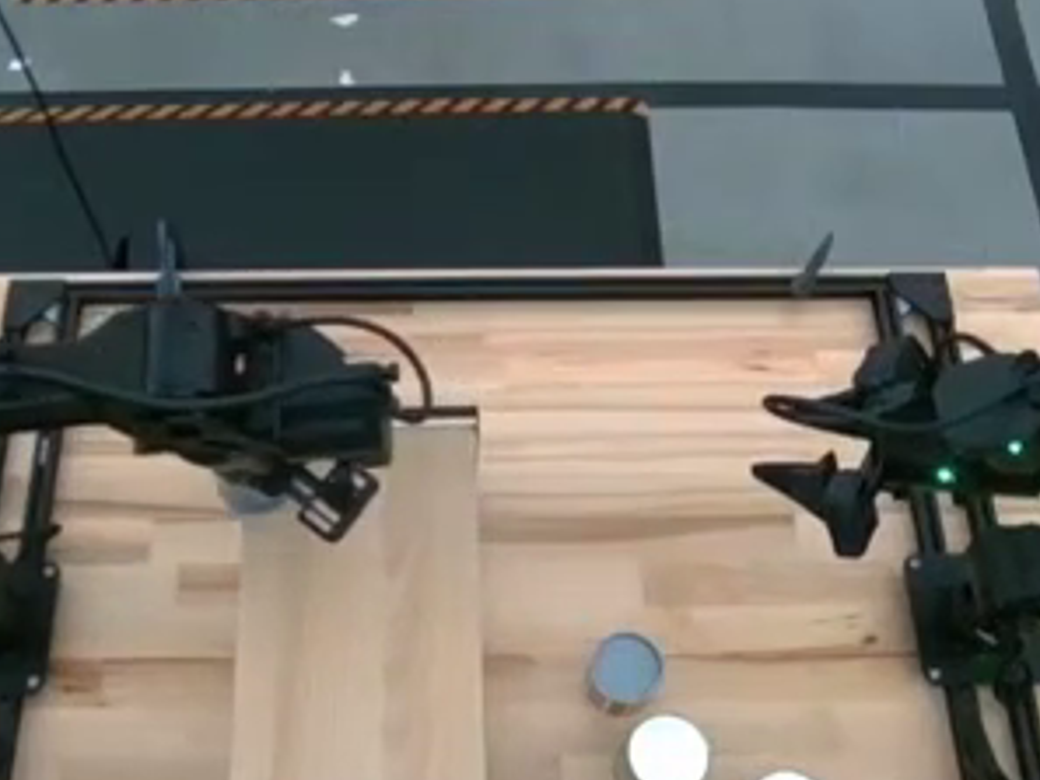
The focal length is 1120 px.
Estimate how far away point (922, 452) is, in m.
0.75
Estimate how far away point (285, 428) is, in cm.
65.4
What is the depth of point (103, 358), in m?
0.61
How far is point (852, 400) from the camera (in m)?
0.83
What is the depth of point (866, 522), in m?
0.74
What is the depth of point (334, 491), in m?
0.77
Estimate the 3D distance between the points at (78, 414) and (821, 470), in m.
0.47
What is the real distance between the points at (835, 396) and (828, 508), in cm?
14.0
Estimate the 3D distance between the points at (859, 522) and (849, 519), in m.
0.009
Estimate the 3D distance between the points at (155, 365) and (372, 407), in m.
0.13
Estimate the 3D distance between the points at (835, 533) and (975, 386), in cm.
13.3
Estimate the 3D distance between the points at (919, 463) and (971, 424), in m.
0.10
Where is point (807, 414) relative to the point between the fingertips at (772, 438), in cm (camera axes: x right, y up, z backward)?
3.0, 1.9, -1.1
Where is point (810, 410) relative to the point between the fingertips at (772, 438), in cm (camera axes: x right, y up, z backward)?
3.2, 2.2, -0.8
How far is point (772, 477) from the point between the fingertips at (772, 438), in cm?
4.9
